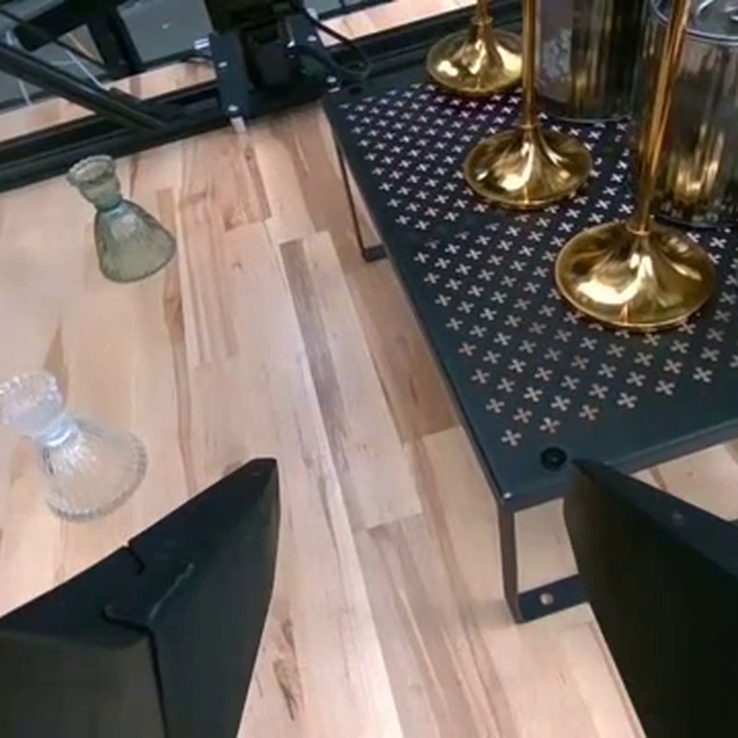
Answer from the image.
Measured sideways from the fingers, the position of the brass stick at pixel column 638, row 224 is ten centimetres right.
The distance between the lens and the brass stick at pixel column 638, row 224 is twenty-eight centimetres.
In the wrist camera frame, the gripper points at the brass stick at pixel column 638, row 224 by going up.
